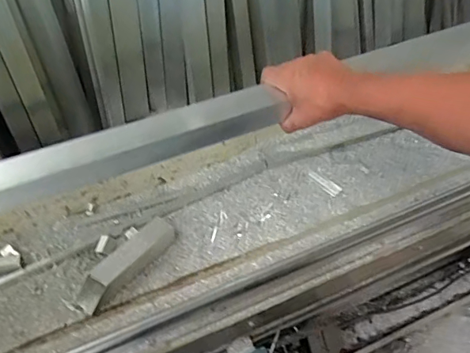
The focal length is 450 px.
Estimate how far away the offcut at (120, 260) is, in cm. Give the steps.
Opposite edges: (77, 305), (169, 222)
Physical size ≈ 25.4 cm
Size in pixels = sqrt((169 - 77)^2 + (305 - 222)^2) = 124 px
Depth = focal length * physical size / size in pixels = 450 * 25.4 / 124 = 92.2 cm
